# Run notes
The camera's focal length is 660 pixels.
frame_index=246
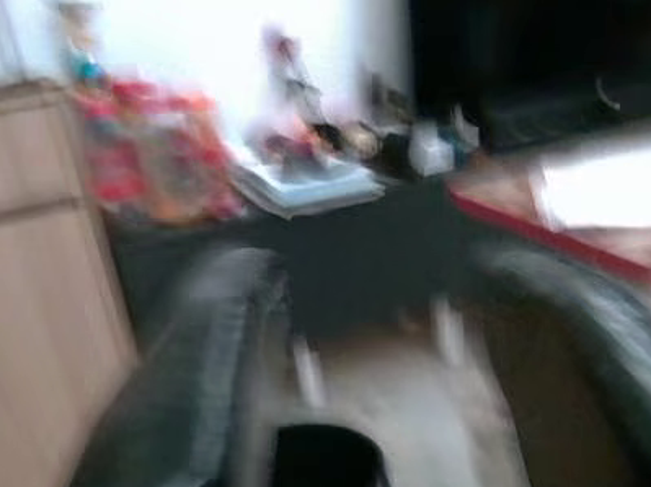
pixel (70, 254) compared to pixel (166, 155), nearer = Pixel (70, 254).
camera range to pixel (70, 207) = 1027 millimeters.
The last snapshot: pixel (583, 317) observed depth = 72 millimeters.
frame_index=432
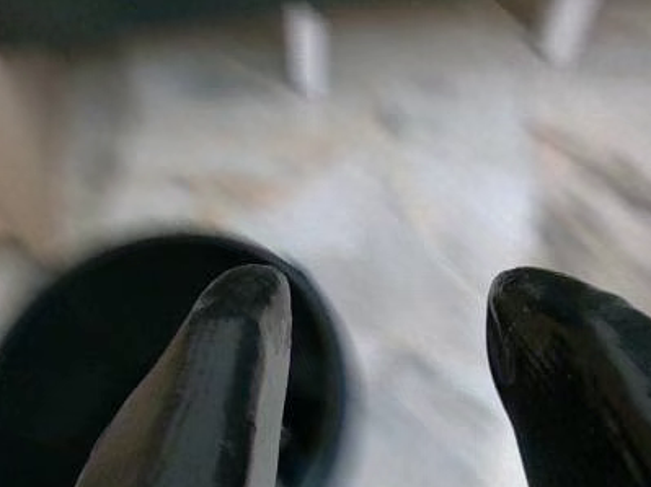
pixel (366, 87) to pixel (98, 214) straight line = 426 millimeters.
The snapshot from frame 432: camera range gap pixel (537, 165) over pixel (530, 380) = 842 millimeters.
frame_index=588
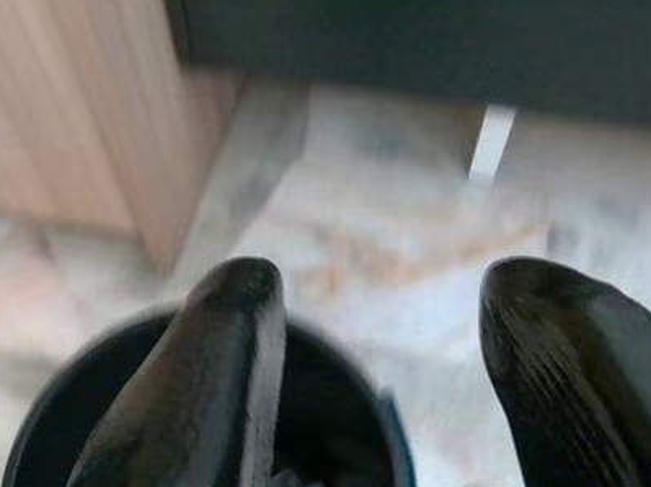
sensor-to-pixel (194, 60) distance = 736 millimeters.
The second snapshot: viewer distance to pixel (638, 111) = 974 millimeters.
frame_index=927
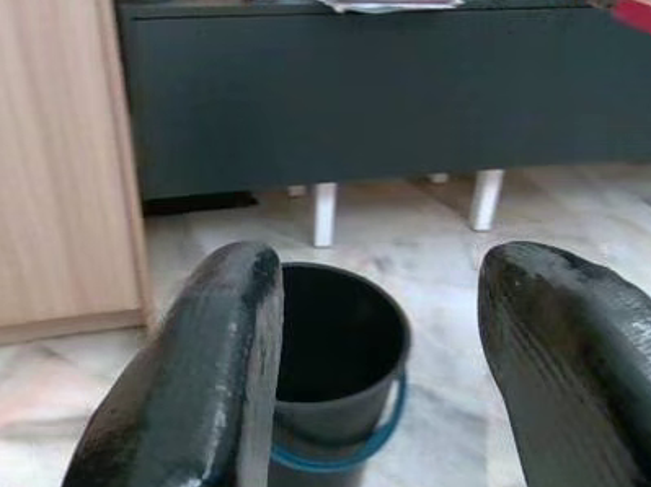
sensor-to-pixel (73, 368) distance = 1098 millimeters.
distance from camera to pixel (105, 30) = 868 millimeters.
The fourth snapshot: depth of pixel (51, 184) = 953 millimeters.
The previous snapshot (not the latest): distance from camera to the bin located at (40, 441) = 463 millimeters.
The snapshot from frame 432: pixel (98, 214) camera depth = 870 millimeters.
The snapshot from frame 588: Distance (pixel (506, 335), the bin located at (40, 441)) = 462 millimeters.
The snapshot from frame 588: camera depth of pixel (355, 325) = 816 millimeters.
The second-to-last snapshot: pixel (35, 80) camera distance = 591 millimeters.
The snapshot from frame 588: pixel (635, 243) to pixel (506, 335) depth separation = 792 millimeters.
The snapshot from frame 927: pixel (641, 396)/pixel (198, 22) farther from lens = Pixel (198, 22).
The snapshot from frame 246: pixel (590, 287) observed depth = 77 millimeters.
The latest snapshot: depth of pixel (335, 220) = 1536 millimeters.
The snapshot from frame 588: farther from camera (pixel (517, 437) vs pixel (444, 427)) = Pixel (444, 427).
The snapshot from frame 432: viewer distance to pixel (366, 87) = 995 millimeters.
